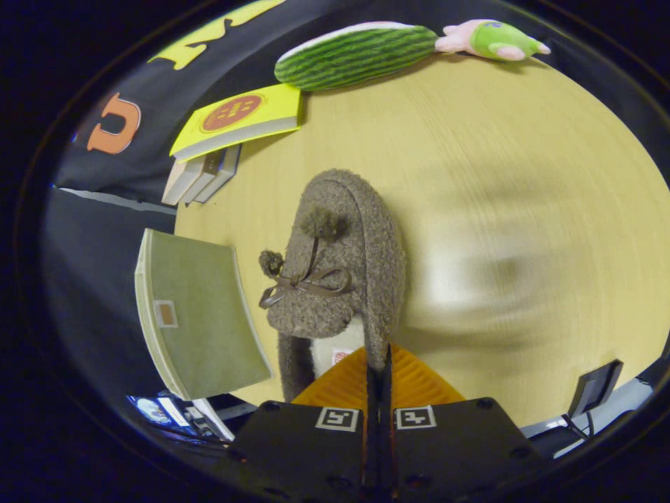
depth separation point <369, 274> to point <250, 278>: 0.218 meters
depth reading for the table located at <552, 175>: 0.129 meters
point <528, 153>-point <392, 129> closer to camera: Point <528, 153>
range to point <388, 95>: 0.258 meters
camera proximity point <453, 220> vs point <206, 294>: Point <453, 220>
